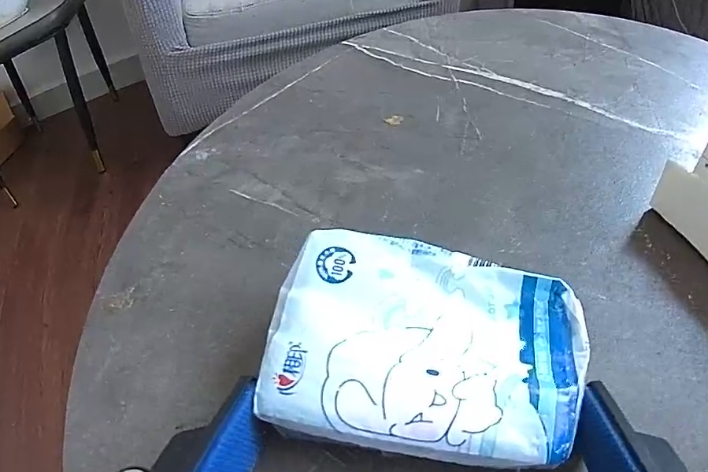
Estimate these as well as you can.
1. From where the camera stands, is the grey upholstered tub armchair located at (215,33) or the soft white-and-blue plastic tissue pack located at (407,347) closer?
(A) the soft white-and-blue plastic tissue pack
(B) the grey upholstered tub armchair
(A)
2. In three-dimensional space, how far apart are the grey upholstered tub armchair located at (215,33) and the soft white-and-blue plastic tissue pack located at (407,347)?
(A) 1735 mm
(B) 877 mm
(B)
